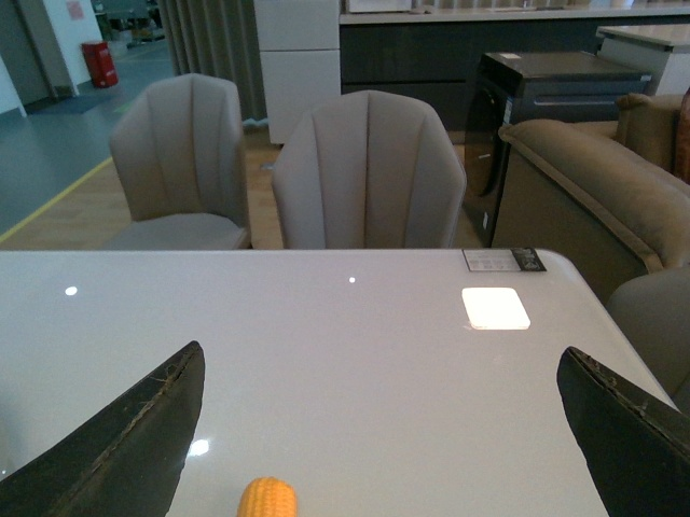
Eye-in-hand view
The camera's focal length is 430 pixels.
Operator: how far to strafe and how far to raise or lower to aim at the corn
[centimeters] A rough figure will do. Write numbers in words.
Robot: Seven centimetres to the left / twenty-six centimetres down.
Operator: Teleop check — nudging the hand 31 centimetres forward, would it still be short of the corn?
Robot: No.
